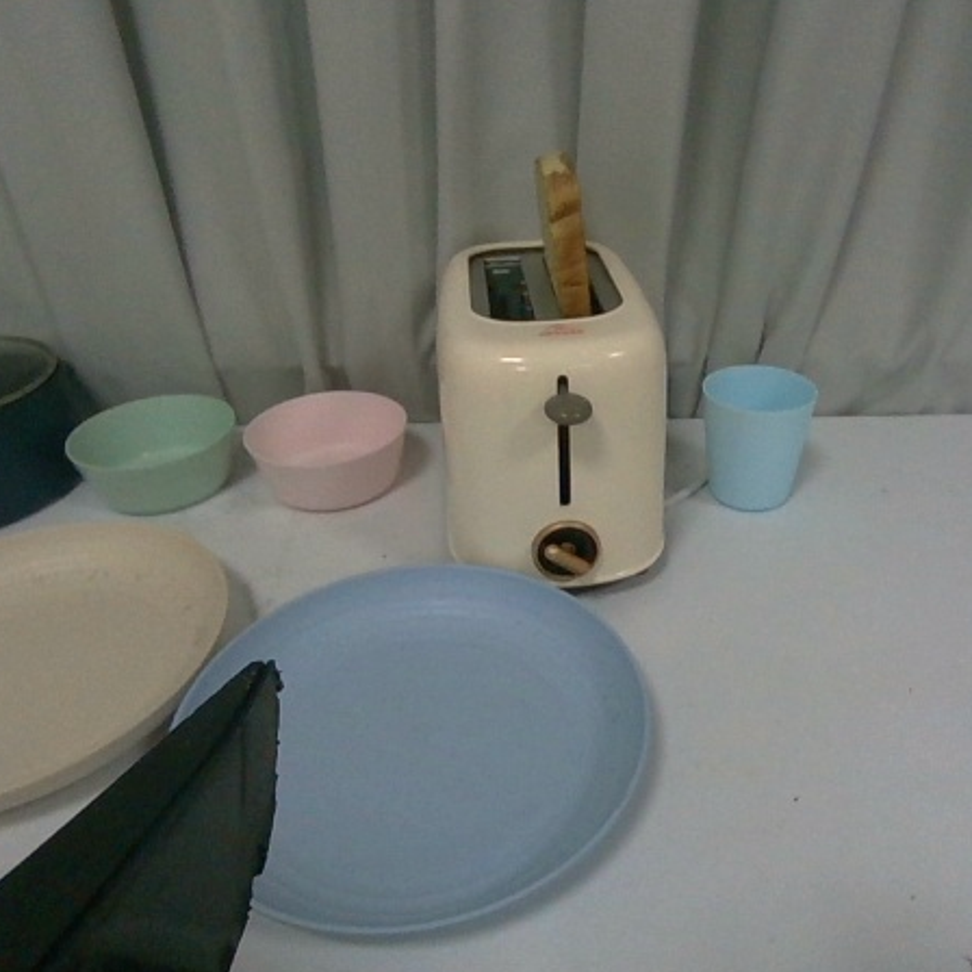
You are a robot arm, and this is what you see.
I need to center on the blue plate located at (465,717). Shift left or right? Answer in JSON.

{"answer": "left"}

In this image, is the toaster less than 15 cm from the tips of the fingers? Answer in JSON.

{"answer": false}

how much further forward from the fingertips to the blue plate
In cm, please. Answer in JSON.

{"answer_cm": 23.9}

